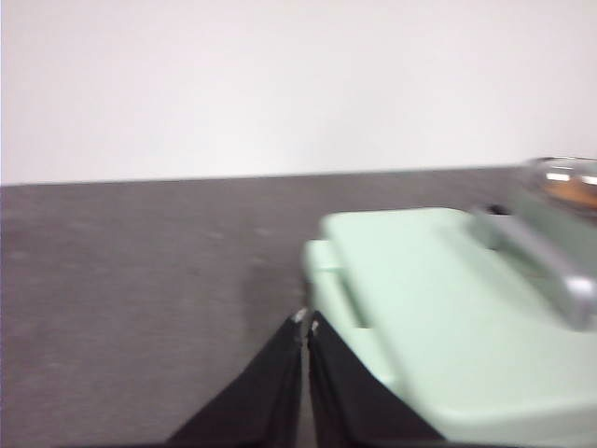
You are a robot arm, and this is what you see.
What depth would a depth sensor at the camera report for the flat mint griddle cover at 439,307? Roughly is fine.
318 mm
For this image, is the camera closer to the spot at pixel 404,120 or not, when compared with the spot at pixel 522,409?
No
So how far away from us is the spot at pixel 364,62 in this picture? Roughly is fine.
701 mm
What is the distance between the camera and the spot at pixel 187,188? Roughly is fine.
698 mm
